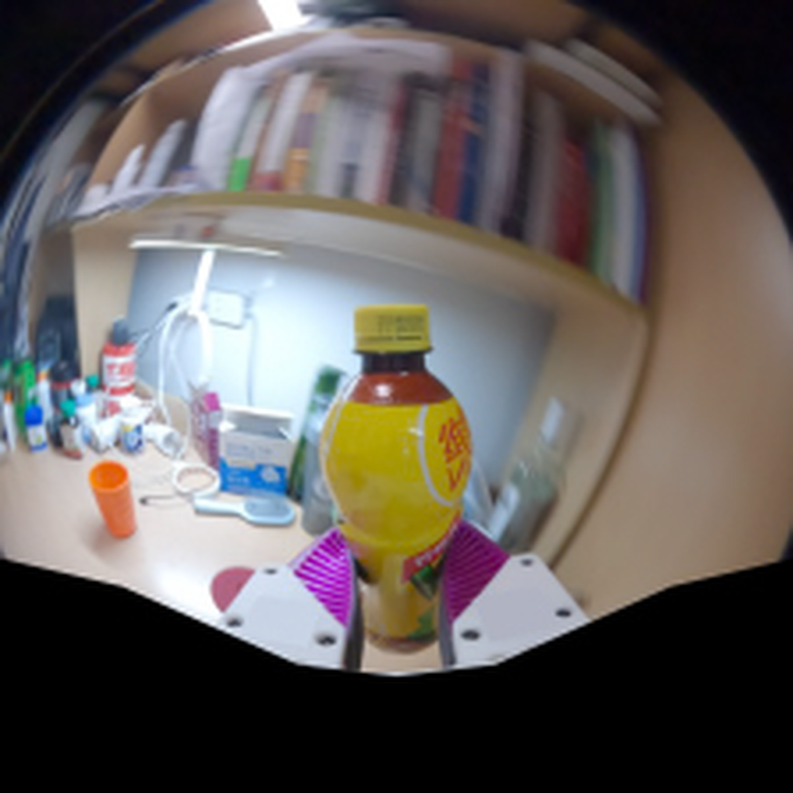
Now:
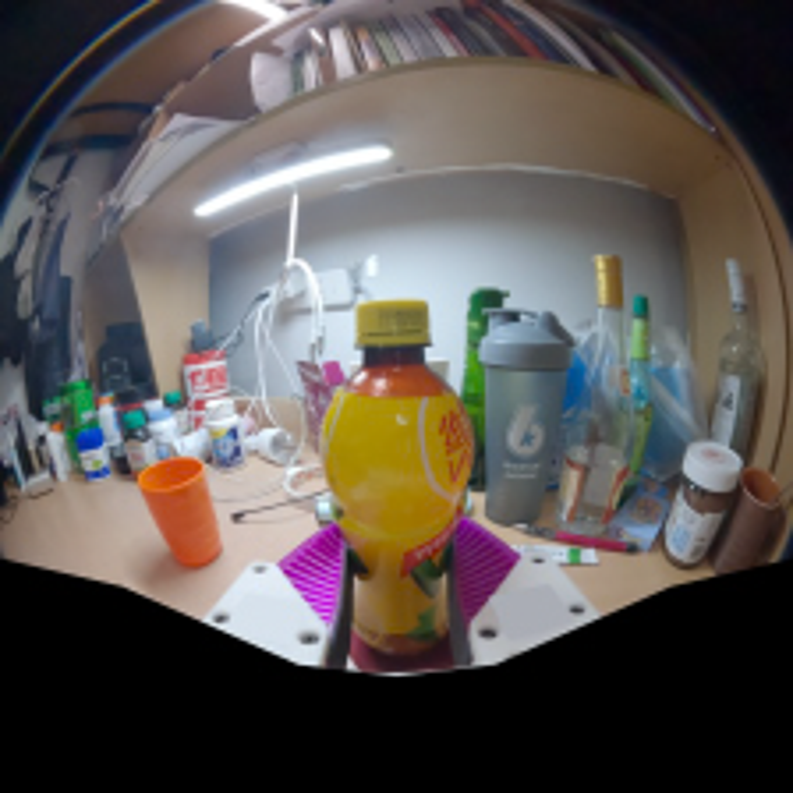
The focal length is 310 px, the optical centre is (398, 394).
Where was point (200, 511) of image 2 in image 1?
[127, 503]
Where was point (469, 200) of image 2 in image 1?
[360, 262]
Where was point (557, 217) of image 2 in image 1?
[432, 297]
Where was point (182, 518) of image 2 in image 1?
[118, 508]
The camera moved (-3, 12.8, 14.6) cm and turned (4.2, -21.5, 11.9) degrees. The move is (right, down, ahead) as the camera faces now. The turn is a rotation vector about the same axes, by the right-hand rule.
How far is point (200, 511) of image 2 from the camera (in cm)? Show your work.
Match in image 1: (127, 503)
Lens distortion: too large to triangulate
Depth by eye ≈ 22.0 cm
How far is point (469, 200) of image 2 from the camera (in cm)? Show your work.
Match in image 1: (360, 262)
Lens distortion: too large to triangulate
Depth by eye ≈ 49.1 cm
